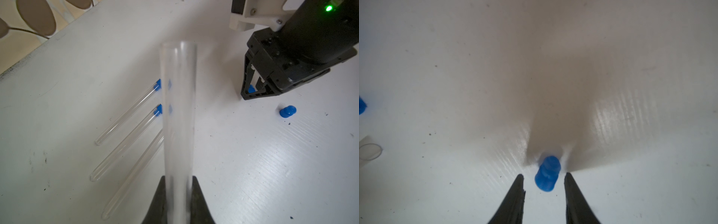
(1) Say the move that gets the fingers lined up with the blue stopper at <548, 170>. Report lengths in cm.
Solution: Move the gripper 0.5 cm to the right and 0.9 cm up.
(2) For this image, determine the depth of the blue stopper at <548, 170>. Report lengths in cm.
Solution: Close to 9.3 cm.
